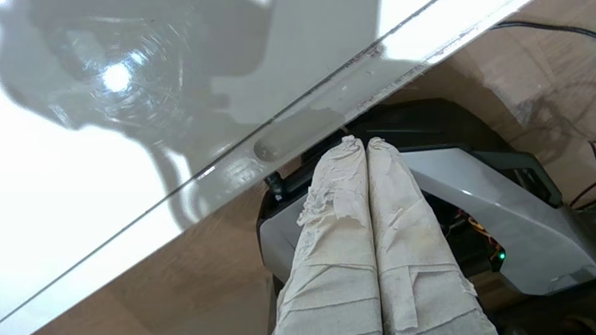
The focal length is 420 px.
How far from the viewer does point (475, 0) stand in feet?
0.981

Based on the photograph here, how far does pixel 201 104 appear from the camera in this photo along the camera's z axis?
14.90 inches

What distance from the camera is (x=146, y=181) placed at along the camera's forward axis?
0.450 metres

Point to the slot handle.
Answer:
[295, 138]

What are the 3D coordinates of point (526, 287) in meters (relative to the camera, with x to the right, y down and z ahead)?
(0.463, 0.242, 0.801)

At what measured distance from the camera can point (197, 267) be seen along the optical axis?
1.225 metres

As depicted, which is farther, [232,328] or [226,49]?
[232,328]

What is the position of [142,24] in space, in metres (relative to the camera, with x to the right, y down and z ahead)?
(-0.118, -0.110, 0.331)

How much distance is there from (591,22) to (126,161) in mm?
814

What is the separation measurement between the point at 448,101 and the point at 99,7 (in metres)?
0.657

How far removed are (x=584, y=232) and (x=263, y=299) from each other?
834 millimetres

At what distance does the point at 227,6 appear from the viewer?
1.037 ft

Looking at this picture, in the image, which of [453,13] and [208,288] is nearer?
[453,13]

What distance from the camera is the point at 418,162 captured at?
1.993 ft

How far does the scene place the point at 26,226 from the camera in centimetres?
51.0

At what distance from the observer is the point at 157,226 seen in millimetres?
498

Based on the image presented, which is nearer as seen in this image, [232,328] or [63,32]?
[63,32]

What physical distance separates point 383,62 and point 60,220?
1.338 feet
